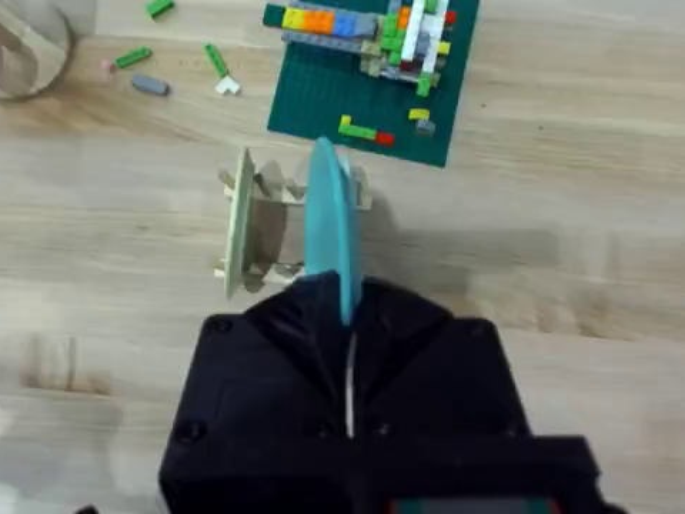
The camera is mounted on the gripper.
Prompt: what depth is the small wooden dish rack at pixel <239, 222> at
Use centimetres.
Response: 33.9 centimetres

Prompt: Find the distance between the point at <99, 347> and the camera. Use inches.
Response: 17.7 inches

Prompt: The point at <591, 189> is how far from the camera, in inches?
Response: 17.7 inches

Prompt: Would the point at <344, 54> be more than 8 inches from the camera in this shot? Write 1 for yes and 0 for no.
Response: 1

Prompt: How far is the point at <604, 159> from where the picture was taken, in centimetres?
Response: 45.1 centimetres

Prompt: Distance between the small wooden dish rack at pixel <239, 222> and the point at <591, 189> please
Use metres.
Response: 0.305 metres

